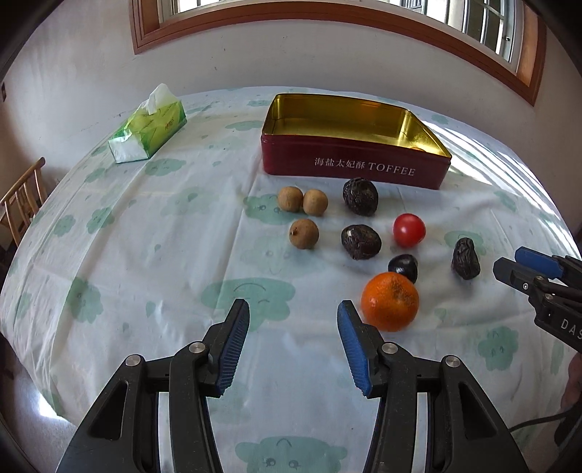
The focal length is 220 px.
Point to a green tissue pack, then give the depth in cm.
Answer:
[147,127], 26.7 cm

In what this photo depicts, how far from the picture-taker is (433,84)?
0.473m

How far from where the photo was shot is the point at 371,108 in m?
0.322

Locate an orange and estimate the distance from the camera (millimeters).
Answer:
[390, 301], 130 millimeters

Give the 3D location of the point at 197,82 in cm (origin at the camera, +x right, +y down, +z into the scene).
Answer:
(-33.2, -57.2, 57.2)

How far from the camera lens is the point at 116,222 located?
20.8 cm

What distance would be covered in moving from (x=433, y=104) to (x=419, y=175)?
58.6 cm

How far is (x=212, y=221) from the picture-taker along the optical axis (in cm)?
20.6

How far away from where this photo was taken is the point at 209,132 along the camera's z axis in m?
0.326

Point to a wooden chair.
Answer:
[22,200]

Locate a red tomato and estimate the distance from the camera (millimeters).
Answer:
(408, 229), 175 millimeters

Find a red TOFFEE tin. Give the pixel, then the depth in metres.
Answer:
(349,166), 0.233 metres

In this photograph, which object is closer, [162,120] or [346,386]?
[346,386]

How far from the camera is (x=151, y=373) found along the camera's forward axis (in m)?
0.061

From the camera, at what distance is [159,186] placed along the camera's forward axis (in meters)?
0.243

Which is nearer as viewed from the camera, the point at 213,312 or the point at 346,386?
the point at 346,386

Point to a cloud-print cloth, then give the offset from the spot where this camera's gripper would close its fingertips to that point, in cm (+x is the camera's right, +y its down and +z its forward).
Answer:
[146, 255], offset (-14.0, -2.6, 5.1)

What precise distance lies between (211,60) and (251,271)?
29.57 inches

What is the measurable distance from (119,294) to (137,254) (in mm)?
45

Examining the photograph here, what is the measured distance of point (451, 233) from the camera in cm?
20.2

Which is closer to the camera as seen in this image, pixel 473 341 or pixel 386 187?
pixel 473 341

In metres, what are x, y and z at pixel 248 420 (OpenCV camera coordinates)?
(-0.028, 0.111, 0.109)

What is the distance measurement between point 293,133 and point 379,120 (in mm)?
166
